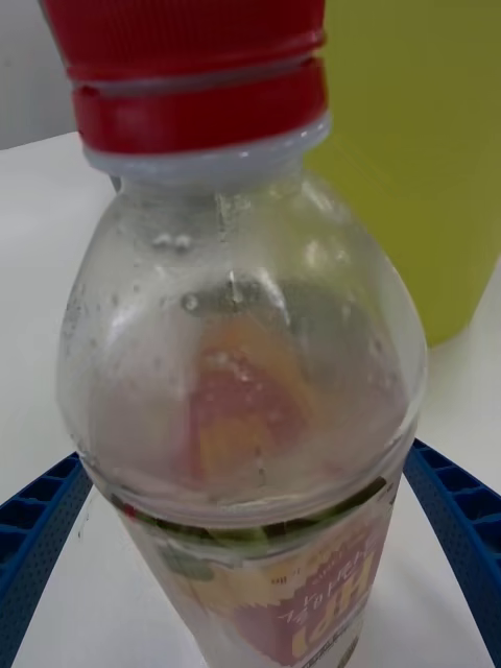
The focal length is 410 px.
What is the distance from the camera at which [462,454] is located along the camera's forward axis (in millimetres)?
210

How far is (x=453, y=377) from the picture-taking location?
0.254 meters

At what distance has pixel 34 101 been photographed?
1403 mm

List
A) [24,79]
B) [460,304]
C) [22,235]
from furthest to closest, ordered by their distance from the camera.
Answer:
[24,79], [22,235], [460,304]

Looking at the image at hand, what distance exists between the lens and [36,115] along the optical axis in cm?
142.8

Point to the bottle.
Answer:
(245, 416)

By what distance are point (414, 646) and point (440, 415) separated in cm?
11.7

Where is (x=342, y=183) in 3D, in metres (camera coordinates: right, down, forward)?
(0.050, -0.079, 0.210)

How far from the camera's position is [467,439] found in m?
0.217

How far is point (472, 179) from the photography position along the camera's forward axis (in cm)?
20.5

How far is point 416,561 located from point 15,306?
0.368m

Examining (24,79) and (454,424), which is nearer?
(454,424)

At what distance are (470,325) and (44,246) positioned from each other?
45.2 cm

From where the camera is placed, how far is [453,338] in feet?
0.923

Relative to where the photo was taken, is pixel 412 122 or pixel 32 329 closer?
pixel 412 122

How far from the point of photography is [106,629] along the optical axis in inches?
6.35

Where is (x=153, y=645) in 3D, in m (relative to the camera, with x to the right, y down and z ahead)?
(-0.036, 0.119, 0.156)

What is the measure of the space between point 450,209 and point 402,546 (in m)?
0.168
